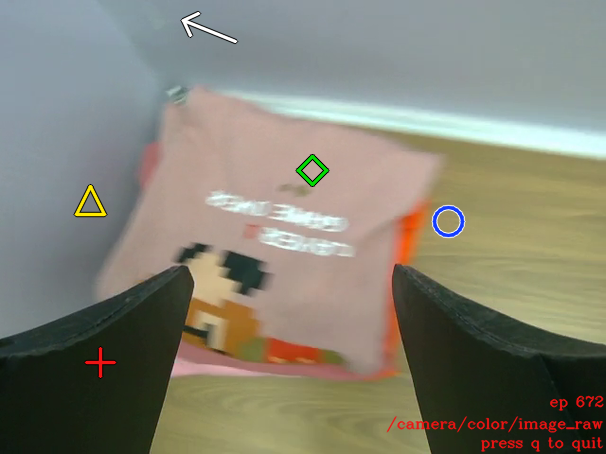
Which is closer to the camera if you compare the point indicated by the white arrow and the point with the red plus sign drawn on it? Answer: The closer one is the point with the red plus sign drawn on it.
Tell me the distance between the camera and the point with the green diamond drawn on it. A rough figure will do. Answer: That's 0.32 metres.
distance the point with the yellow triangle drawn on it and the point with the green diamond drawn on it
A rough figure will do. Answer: They're about 0.22 metres apart.
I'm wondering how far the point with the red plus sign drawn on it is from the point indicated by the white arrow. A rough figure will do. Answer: The distance is about 0.35 metres.
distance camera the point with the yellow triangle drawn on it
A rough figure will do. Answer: Its depth is about 0.36 metres.
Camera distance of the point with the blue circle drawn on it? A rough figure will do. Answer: Close to 0.40 metres.
